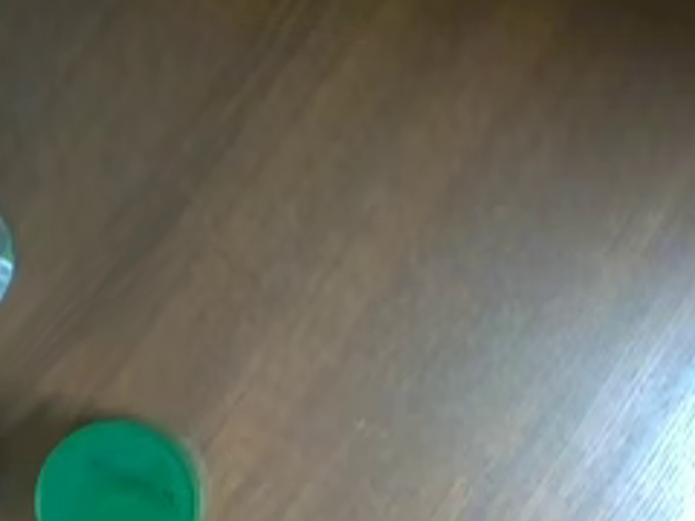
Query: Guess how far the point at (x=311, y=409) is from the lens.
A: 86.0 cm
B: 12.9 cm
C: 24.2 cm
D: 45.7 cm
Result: D
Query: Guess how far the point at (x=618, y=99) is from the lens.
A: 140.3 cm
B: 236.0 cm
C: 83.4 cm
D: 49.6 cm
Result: D
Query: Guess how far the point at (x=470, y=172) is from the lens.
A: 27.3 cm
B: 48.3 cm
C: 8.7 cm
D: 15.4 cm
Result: B
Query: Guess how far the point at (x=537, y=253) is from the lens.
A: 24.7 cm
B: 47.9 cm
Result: B
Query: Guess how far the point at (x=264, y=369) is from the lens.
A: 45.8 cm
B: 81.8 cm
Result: A
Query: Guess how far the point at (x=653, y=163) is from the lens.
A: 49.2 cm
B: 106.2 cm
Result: A
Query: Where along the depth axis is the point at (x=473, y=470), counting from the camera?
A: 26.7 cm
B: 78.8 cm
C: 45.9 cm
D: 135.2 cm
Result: C
